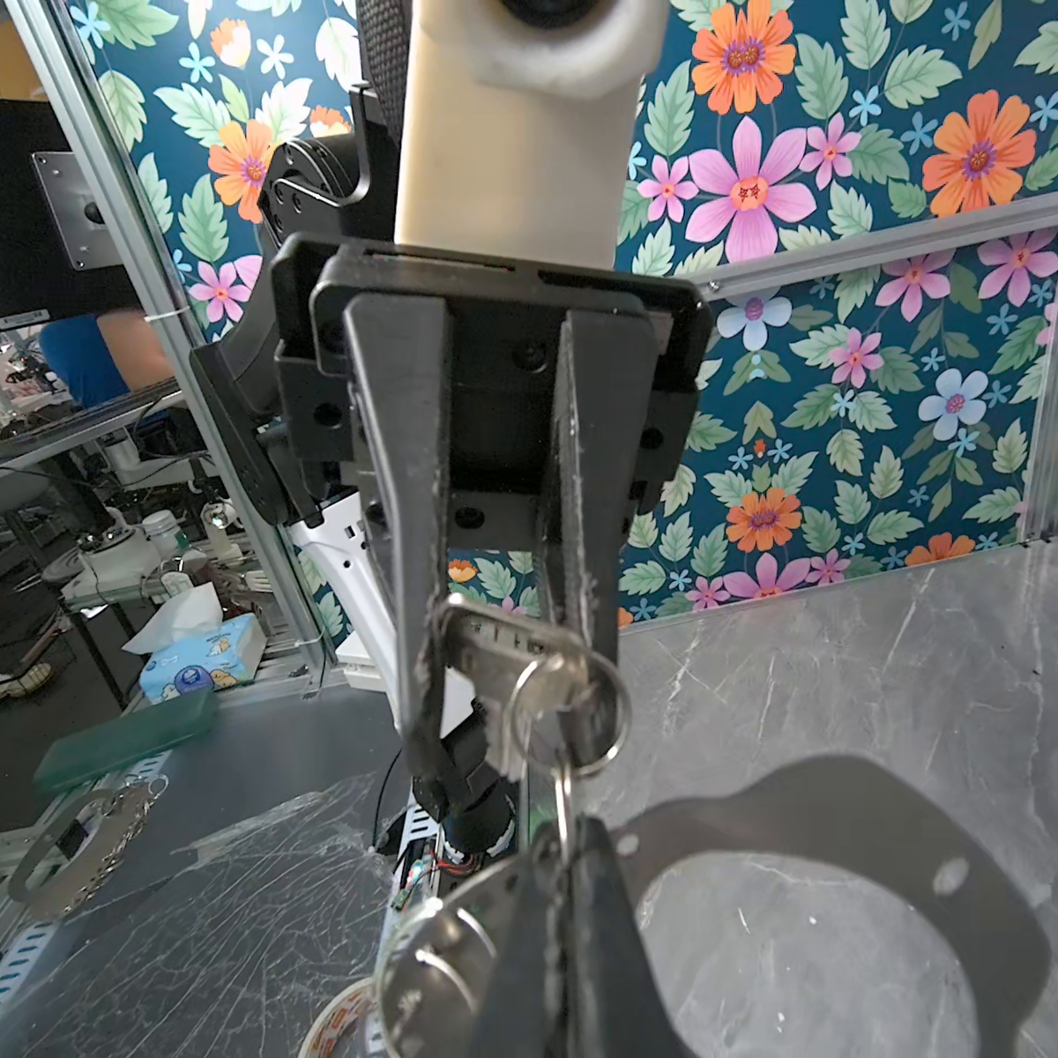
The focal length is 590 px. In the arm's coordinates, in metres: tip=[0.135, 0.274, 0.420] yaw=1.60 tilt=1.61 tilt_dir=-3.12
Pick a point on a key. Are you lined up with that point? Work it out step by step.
Key: pixel (502, 653)
Going straight down, the gripper lands at: (561, 848)
Offset right in the picture ≈ -0.005 m
Offset up in the picture ≈ 0.010 m
Picture right, in the arm's axes = (cos(yaw), sin(yaw)) = (cos(1.60), sin(1.60)) = (-0.029, 1.000)
Picture up, in the arm's axes = (-sin(yaw), cos(yaw)) = (-1.000, -0.029)
Move = offset right × picture right + offset up × picture up = -0.005 × (-0.029, 1.000) + 0.010 × (-1.000, -0.029) = (-0.010, -0.005) m
New position = tip + move = (0.135, 0.274) + (-0.010, -0.005) = (0.125, 0.269) m
Distance to move = √((-0.010)² + (-0.005)²) = 0.011 m
Lined up (within 0.02 m)? 0.011 < 0.02, so yes
